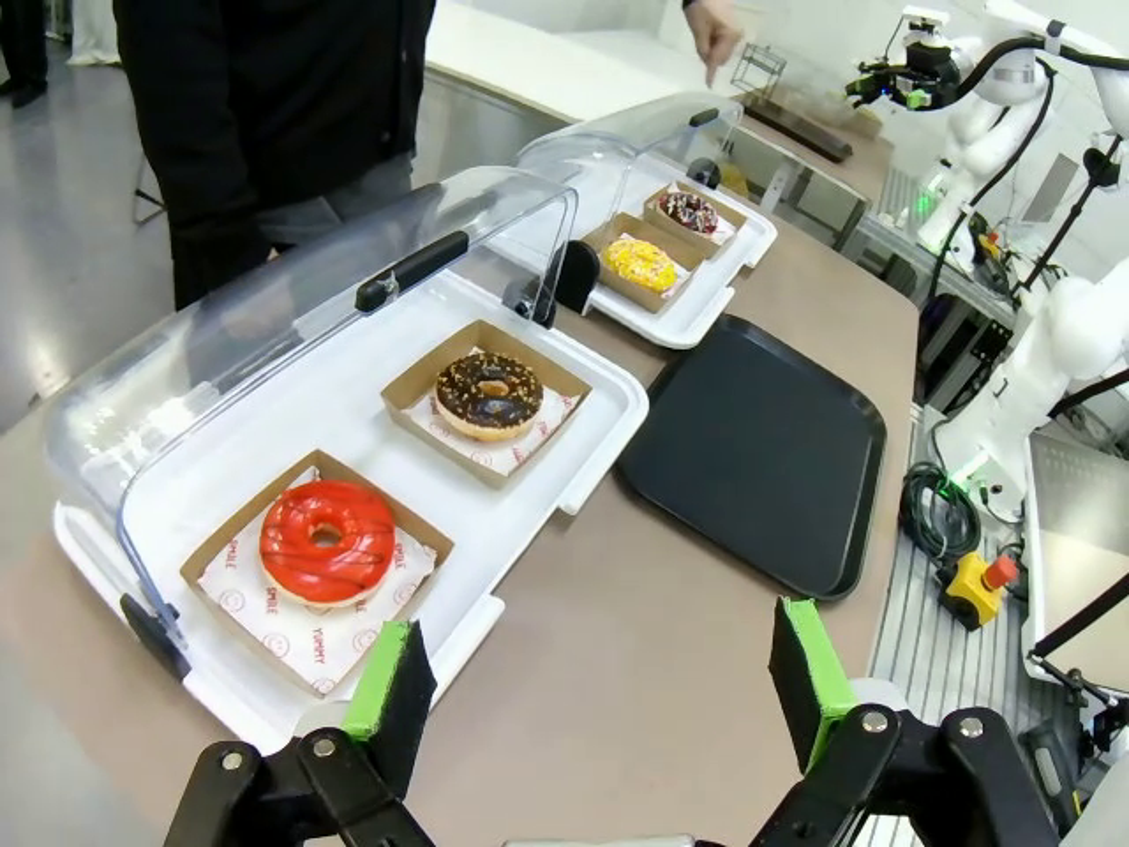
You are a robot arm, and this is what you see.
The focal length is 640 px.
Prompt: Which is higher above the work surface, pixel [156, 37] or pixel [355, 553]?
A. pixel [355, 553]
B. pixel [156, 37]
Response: B. pixel [156, 37]

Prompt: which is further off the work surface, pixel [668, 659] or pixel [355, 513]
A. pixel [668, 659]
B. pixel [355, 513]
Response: B. pixel [355, 513]

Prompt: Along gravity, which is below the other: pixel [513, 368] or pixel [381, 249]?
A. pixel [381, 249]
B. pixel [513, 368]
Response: B. pixel [513, 368]

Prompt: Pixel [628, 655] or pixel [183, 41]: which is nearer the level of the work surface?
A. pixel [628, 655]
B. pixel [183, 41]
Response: A. pixel [628, 655]

